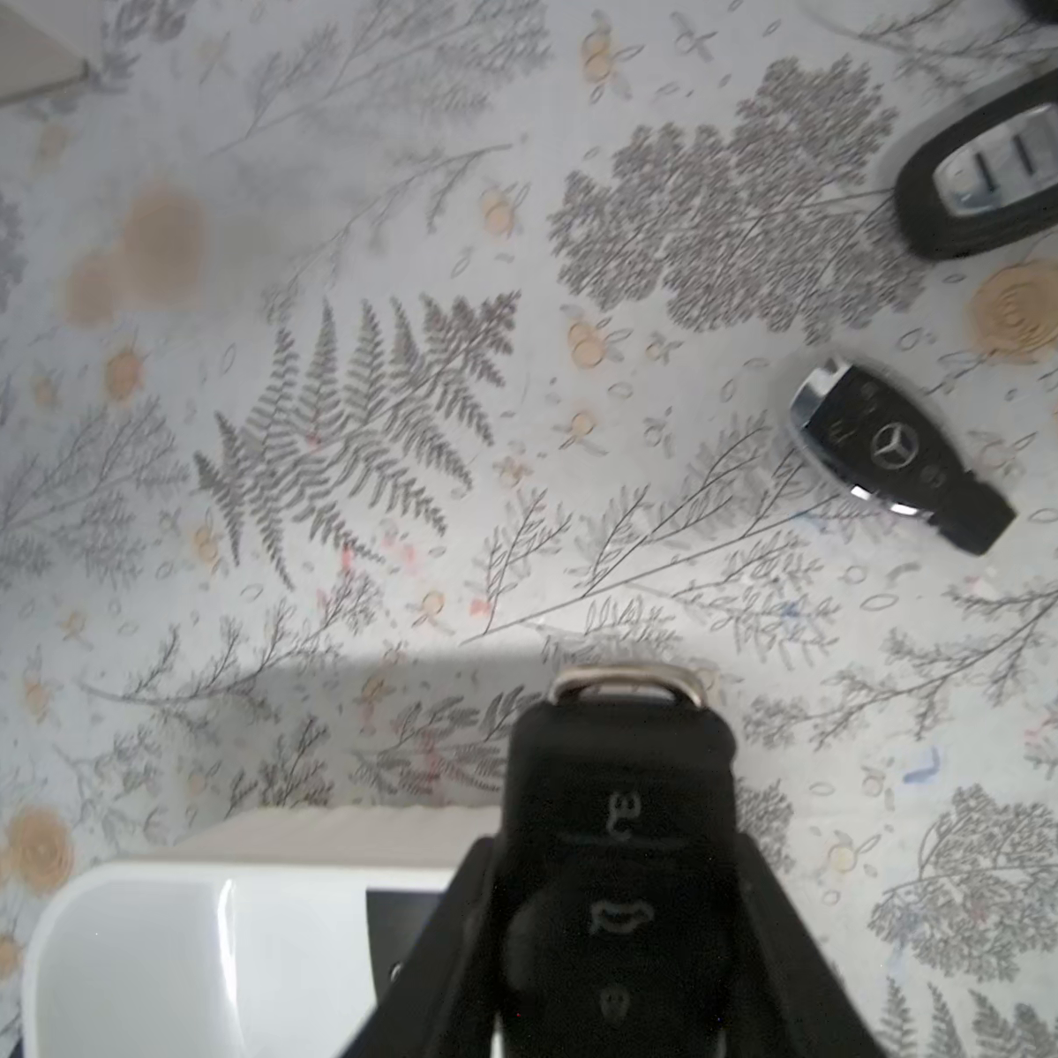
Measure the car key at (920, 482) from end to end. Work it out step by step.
Actual size ≈ 7.4 cm
Endpoints: (805, 379), (991, 546)
Size in pixels = √((991 - 805)² + (546 - 379)²) = 250 px
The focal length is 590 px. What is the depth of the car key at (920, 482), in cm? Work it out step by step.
Distance from the camera = focal length · actual size / size in pixels = 590 · 7.4 / 250 = 17.5 cm
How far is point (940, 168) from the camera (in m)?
0.182
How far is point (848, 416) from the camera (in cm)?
18.8
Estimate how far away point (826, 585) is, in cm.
20.3
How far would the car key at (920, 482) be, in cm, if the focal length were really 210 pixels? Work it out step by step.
Distance from the camera = focal length · actual size / size in pixels = 210 · 7.4 / 250 = 6.2 cm
